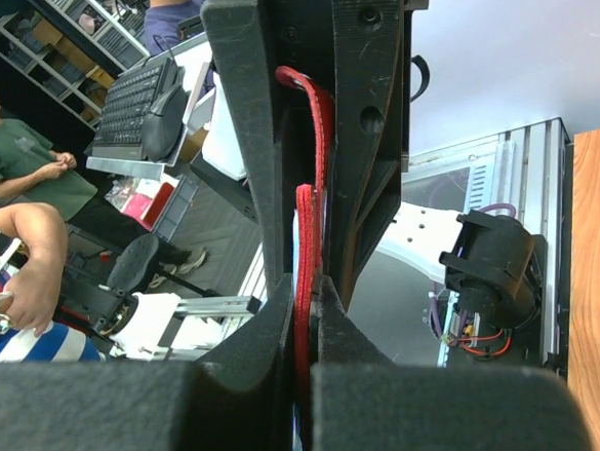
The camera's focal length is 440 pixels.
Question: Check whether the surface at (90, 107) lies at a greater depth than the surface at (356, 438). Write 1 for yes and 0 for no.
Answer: 1

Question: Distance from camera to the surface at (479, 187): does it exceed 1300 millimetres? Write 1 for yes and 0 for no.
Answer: 0

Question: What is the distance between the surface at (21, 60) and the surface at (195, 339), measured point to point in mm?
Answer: 4156

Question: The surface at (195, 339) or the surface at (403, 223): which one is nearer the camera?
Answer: surface at (403, 223)

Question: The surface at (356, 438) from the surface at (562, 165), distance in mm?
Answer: 656

